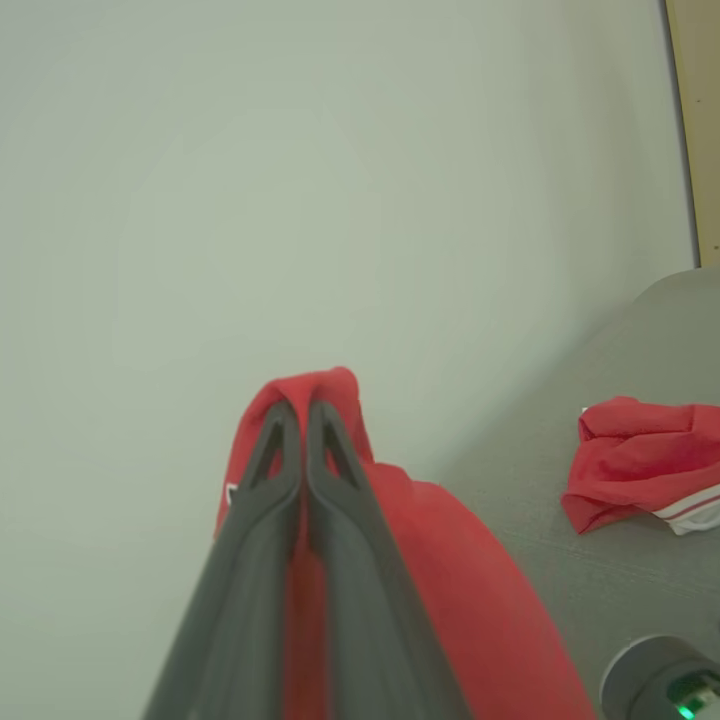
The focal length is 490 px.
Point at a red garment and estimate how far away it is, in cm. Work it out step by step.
Pixel: (668, 461)
Endpoints: (700, 528), (702, 405)
Size in the image = sqrt((702 - 700)^2 + (528 - 405)^2) = 123 px
True size ≈ 10.8 cm
Depth = focal length * true size / size in the image = 490 * 10.8 / 123 = 43.0 cm
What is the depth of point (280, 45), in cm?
61.5
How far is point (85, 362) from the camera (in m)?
0.496
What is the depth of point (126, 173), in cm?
51.1
